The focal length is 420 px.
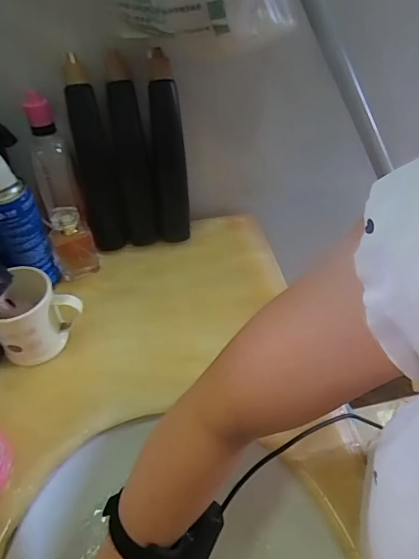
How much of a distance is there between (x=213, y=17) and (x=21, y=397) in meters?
0.46

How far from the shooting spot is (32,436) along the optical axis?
1.498 ft

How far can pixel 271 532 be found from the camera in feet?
1.56

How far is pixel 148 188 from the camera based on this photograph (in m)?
0.63

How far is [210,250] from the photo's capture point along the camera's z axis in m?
0.64

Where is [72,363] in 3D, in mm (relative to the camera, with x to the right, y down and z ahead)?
(-171, 104, 521)

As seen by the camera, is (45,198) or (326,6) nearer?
(326,6)

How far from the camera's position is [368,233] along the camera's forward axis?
0.757 feet

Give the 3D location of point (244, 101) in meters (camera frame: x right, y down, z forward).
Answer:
(0.046, -0.232, 0.546)

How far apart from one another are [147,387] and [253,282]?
0.22 meters

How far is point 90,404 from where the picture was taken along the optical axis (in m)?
0.49

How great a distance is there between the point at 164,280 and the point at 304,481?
1.033 ft

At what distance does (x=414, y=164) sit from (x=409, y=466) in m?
0.16

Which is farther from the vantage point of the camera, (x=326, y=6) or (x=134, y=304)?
(x=134, y=304)

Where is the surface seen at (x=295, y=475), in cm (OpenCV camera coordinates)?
(8.9, 20.2, 43.2)

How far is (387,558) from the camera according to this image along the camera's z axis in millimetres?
210

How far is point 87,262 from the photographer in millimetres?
625

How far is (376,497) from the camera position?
225mm

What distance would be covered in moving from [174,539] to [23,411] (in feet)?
0.74

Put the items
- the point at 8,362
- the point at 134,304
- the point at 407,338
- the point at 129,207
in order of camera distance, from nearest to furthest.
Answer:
the point at 407,338 → the point at 8,362 → the point at 134,304 → the point at 129,207

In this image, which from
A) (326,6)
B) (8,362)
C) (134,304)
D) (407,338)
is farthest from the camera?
(134,304)

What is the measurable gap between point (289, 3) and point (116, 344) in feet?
1.49
